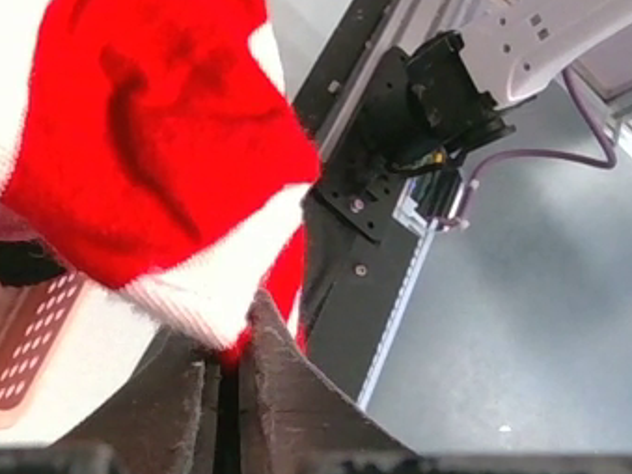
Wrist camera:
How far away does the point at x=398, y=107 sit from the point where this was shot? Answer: approximately 26.2 in
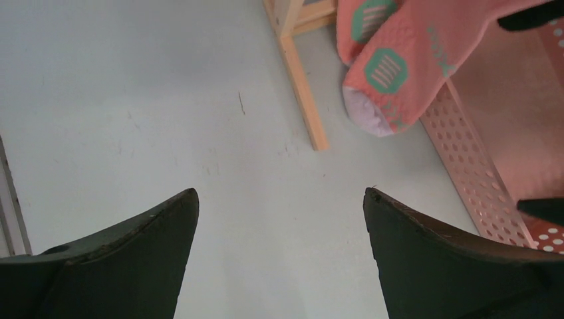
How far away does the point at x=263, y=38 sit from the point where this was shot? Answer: approximately 12.5 in
